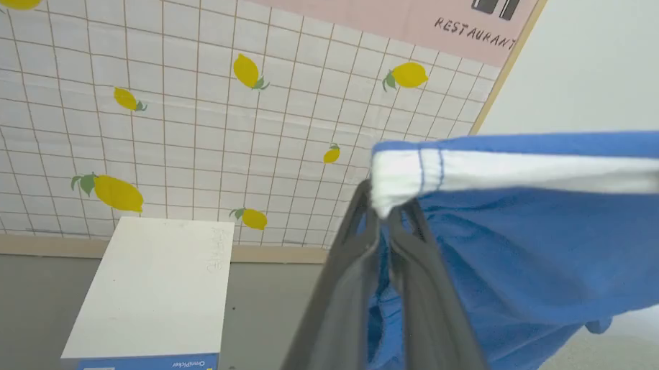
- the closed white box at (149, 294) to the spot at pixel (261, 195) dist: 26.4 centimetres
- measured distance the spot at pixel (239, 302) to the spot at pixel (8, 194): 47.8 centimetres
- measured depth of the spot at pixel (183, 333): 60.5 centimetres
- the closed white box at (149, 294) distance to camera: 64.5 centimetres
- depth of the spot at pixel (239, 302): 83.3 centimetres
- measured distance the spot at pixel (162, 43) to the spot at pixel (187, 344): 47.0 centimetres
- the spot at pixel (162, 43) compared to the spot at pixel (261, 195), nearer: the spot at pixel (162, 43)
